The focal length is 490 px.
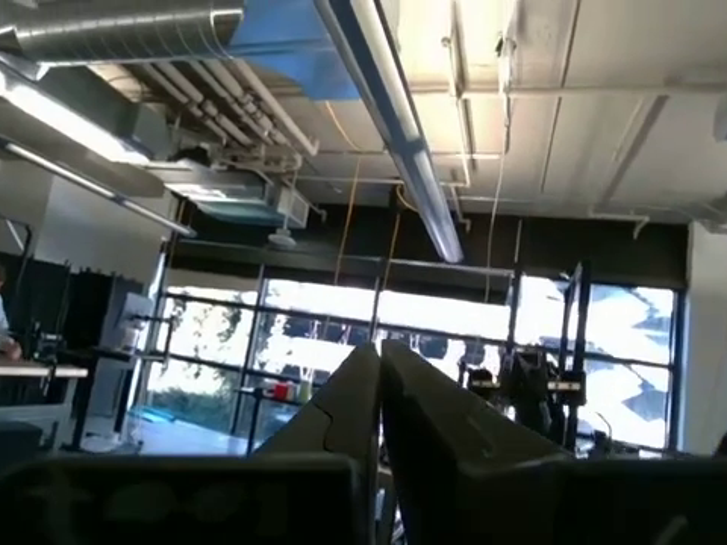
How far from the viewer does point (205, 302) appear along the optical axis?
5580 mm

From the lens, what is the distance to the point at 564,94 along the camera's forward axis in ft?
10.762

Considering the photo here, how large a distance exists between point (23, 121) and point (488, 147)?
3.952 m

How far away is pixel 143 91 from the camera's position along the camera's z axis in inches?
150.81

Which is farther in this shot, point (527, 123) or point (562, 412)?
point (527, 123)

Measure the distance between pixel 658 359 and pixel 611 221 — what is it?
144.0cm

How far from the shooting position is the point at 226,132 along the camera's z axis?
426.1 cm

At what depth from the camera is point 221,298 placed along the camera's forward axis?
18.234 feet

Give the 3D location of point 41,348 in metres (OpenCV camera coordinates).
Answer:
(-2.680, 0.636, 3.912)

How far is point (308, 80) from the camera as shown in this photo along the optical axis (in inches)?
99.33

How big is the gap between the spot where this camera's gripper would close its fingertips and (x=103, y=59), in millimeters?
3063

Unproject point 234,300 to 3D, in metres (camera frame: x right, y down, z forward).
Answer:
(-1.481, 0.320, 5.527)

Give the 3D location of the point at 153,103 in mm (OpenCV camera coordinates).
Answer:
(-1740, -1399, 3975)

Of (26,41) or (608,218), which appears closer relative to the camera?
(26,41)

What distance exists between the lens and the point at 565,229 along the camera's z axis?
17.268 feet

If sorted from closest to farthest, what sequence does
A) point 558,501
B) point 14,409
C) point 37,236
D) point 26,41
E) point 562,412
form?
point 558,501 → point 562,412 → point 26,41 → point 14,409 → point 37,236

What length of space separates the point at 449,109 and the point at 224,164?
2.175 meters

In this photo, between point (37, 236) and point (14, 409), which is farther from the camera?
point (37, 236)

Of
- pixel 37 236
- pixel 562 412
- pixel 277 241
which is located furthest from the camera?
pixel 277 241

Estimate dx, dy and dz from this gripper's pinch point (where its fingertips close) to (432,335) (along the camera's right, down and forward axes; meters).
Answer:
(0.707, 0.638, 5.066)

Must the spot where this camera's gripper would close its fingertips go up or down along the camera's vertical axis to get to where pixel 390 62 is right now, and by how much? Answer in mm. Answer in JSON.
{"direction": "up", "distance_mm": 827}

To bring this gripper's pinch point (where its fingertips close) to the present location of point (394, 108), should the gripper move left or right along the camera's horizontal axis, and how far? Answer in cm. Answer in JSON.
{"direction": "right", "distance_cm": 12.8}

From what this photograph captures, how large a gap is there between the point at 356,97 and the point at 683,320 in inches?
157.62

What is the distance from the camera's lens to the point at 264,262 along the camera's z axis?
5.641 metres

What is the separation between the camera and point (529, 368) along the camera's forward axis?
2.647ft

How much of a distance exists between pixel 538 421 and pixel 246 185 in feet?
14.951

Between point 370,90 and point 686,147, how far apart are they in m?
2.902
